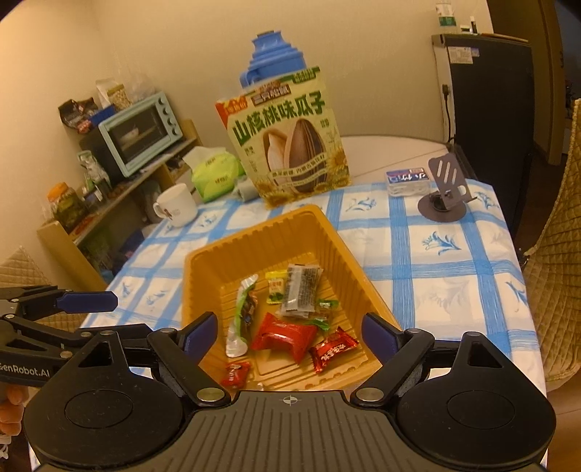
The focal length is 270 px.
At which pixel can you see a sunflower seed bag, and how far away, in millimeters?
(287,139), 471 millimeters

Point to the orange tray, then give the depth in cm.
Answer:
(348, 261), 29.8 cm

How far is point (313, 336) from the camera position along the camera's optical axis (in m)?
0.302

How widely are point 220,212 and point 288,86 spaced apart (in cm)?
33.4

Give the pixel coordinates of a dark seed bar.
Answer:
(301,290)

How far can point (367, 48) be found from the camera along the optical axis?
0.815m

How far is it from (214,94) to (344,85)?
64.2cm

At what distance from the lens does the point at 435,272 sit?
325 millimetres

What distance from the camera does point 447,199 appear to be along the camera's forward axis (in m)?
0.369

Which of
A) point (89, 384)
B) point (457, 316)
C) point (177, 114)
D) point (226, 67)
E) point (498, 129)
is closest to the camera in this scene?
point (89, 384)

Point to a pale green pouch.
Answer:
[243,312]

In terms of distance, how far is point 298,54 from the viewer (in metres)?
0.463

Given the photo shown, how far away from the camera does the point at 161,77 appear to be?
1.113 meters

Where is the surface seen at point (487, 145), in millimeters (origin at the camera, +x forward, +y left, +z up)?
(640, -619, 335)

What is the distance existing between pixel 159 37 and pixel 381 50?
1091mm

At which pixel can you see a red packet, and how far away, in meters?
(281,336), 0.289 meters

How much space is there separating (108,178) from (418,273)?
132.5 cm

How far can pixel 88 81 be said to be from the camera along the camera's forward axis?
0.967 metres

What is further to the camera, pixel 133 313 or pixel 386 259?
pixel 133 313

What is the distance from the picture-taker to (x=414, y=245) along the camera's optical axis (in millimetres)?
371

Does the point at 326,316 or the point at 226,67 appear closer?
the point at 326,316

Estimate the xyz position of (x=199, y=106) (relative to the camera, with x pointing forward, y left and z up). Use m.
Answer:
(1.216, 0.474, 0.757)
